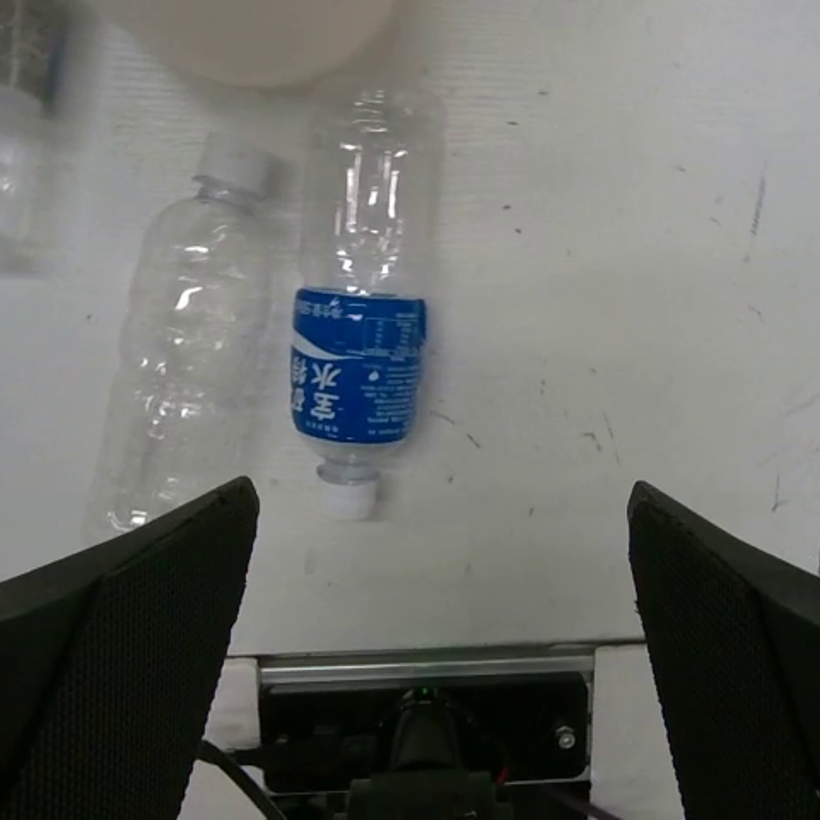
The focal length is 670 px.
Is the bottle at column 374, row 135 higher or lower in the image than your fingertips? higher
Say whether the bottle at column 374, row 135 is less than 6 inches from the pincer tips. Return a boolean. false
